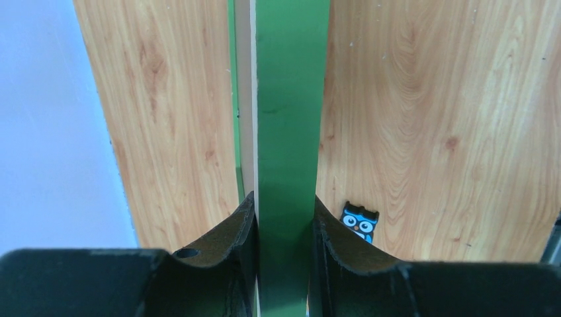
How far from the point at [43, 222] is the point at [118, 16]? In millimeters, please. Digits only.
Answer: 374
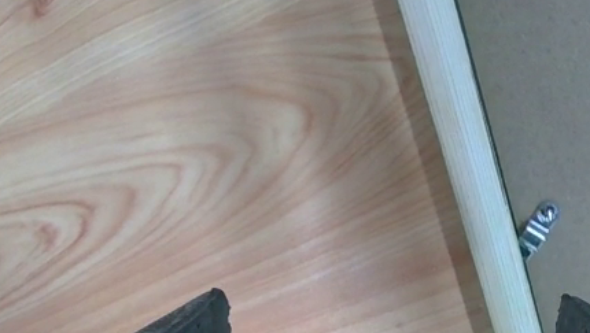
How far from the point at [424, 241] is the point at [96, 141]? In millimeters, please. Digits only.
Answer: 117
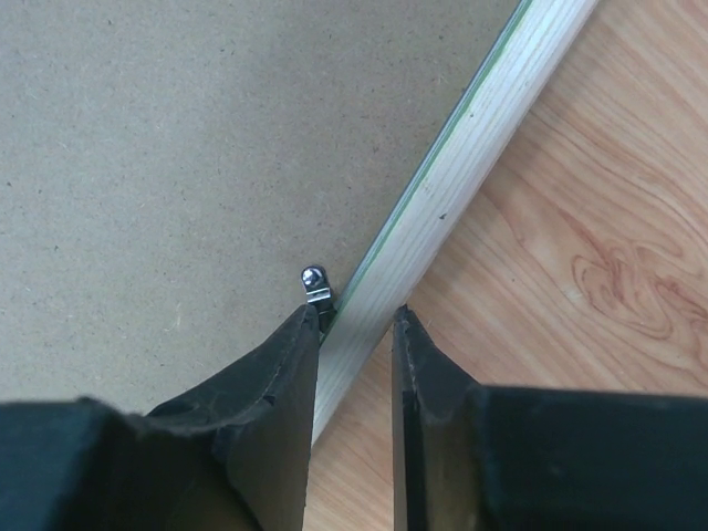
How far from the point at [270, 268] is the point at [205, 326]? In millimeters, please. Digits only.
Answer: 29
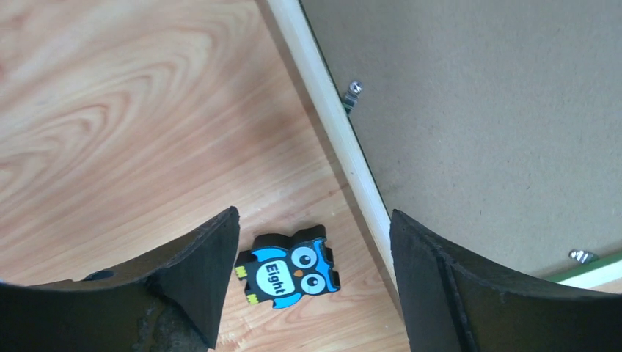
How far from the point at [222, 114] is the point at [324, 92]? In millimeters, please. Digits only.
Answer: 70
